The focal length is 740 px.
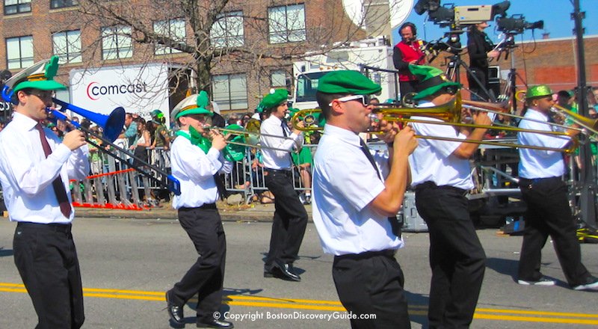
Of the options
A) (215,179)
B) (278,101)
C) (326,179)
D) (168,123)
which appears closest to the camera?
(326,179)

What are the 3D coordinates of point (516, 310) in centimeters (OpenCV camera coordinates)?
(188, 126, 644)

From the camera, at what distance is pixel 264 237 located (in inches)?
428

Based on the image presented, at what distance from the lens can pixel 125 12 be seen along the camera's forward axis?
1374 cm

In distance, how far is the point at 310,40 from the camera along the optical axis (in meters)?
14.1

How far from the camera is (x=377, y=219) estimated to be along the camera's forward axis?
376cm

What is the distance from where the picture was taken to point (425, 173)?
5.47 metres

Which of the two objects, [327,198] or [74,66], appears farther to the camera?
[74,66]

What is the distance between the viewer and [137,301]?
7184 mm

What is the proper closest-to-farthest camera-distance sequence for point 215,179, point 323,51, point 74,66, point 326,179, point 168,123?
1. point 326,179
2. point 215,179
3. point 323,51
4. point 168,123
5. point 74,66

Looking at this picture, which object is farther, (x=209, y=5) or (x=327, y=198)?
(x=209, y=5)

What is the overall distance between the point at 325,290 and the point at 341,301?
3561mm

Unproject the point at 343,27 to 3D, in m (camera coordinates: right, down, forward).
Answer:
(0.90, -2.77, 15.02)

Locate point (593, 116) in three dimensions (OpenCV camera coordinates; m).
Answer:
(4.50, -0.74, 11.40)

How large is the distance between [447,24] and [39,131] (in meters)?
9.01

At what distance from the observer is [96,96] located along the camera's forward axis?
87.0ft

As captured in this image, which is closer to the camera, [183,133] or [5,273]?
[183,133]

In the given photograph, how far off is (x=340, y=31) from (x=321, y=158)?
37.5 ft

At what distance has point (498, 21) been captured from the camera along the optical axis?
1280 cm

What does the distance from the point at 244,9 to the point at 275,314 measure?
9.24 meters

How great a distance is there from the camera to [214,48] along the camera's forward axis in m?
14.0

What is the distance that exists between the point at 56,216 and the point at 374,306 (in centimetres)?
199

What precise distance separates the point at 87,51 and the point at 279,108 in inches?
322
